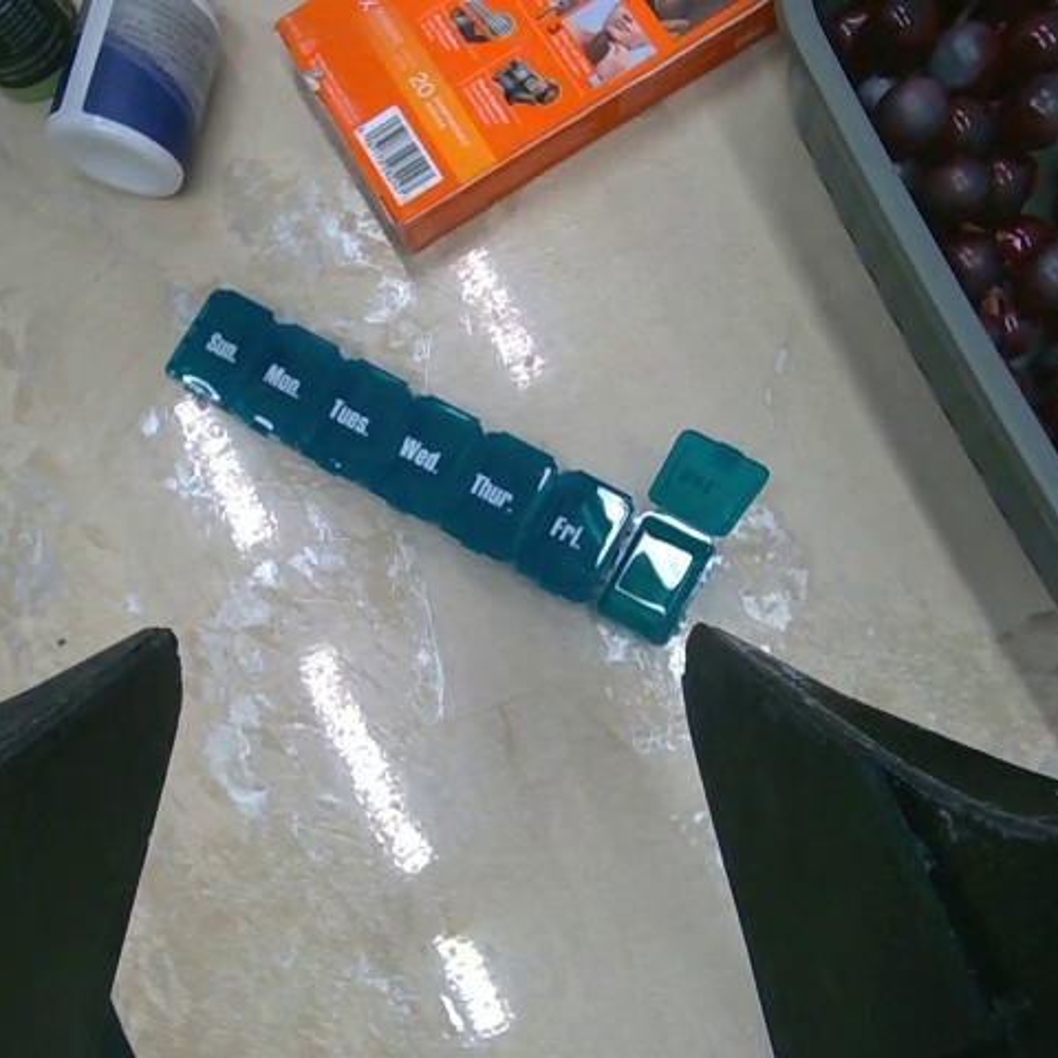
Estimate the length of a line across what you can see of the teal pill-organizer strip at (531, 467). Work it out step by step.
Actual span ≈ 19.8 cm
Edge pixels: (202, 311), (712, 553)
Span in the image = √((712 - 202)² + (553 - 311)²) = 565 px
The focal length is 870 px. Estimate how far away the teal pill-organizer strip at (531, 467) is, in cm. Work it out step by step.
Distance from the camera = focal length × actual span / span in the image = 870 × 19.8 / 565 = 30.5 cm
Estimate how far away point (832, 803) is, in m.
0.094
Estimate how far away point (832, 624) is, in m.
0.293
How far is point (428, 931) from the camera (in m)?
0.301
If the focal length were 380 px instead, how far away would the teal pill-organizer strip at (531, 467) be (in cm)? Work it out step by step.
Distance from the camera = focal length × actual span / span in the image = 380 × 19.8 / 565 = 13.3 cm
